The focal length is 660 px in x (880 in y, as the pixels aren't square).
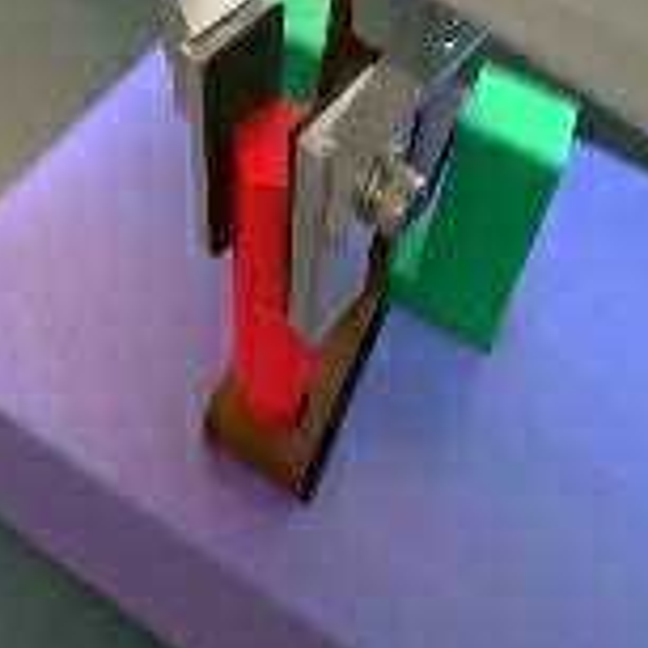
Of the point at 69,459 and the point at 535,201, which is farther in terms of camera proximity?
the point at 535,201

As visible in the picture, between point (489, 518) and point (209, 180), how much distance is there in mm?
108

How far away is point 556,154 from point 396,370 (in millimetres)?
65

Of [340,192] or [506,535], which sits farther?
[506,535]

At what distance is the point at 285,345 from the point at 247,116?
0.135ft

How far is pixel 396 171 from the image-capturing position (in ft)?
0.370

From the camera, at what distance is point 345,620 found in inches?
6.42

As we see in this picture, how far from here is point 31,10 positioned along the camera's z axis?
0.396 meters

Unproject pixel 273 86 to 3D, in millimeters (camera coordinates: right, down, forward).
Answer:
(-11, -38, 146)

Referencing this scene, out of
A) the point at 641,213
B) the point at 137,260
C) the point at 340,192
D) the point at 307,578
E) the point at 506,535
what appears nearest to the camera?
the point at 340,192

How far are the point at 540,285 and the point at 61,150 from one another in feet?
0.596

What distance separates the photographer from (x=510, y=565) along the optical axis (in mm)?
184

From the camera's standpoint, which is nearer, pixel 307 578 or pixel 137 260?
pixel 307 578

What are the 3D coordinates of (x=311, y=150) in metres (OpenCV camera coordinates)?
(-0.002, -0.022, 0.117)

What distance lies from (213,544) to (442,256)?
0.103 metres

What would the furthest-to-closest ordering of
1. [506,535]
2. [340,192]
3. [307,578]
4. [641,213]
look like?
[641,213], [506,535], [307,578], [340,192]

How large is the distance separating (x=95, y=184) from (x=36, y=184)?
21mm

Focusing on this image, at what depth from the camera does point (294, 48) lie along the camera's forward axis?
208 millimetres

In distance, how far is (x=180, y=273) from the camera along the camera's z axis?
0.219m

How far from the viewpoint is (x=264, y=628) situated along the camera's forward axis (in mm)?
170

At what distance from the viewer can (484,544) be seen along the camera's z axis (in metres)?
0.186

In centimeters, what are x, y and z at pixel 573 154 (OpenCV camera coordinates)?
(11.1, -5.6, 31.6)

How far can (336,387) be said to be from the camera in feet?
0.628
